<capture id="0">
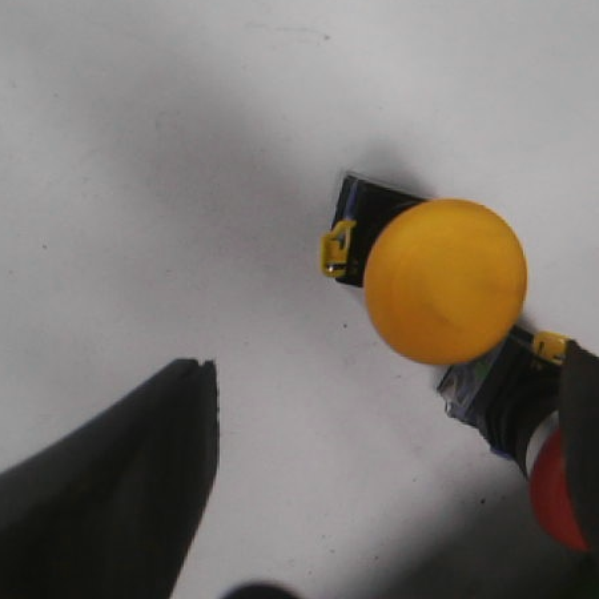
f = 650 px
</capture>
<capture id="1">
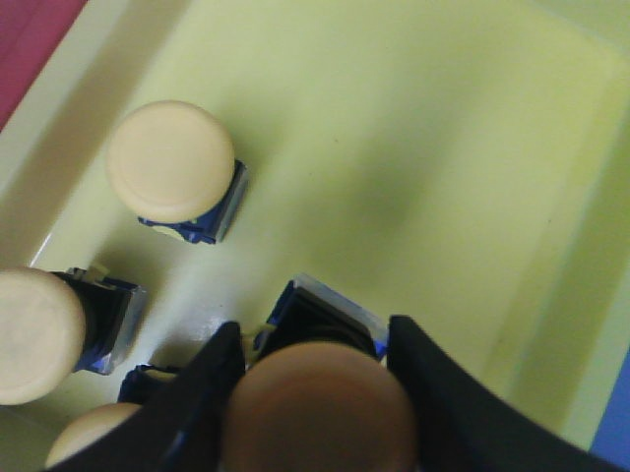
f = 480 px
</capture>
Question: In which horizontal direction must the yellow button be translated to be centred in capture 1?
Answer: right

